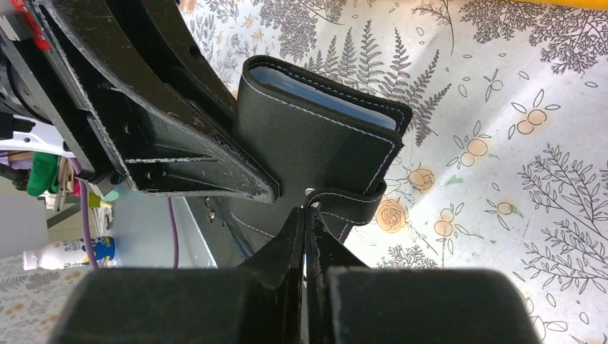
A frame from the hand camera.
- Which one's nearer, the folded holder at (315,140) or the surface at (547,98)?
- The folded holder at (315,140) is in front.
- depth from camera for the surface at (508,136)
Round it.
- The depth is 20 centimetres.
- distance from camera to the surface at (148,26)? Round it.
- 15 centimetres from the camera.
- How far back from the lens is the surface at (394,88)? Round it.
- Roughly 25 centimetres from the viewpoint.
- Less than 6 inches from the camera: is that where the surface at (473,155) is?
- No.
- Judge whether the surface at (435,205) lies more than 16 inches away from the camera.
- No.
